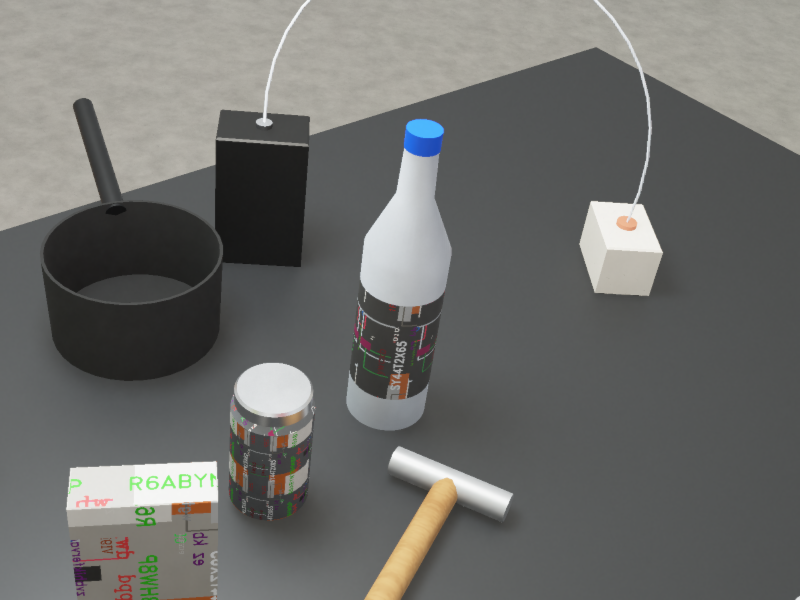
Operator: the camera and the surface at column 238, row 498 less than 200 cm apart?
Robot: yes
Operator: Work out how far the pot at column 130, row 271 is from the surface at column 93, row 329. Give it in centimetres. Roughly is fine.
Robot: 17 cm
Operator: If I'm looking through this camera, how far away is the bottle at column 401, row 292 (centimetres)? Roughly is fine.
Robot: 90 cm
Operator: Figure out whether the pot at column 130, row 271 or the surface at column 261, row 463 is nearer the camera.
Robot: the surface at column 261, row 463
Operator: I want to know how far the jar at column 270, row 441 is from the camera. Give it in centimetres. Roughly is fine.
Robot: 83 cm
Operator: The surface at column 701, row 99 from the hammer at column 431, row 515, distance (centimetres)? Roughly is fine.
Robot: 263 cm
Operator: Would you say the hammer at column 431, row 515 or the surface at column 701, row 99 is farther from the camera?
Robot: the surface at column 701, row 99
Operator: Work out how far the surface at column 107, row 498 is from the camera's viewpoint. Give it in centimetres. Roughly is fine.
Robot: 68 cm
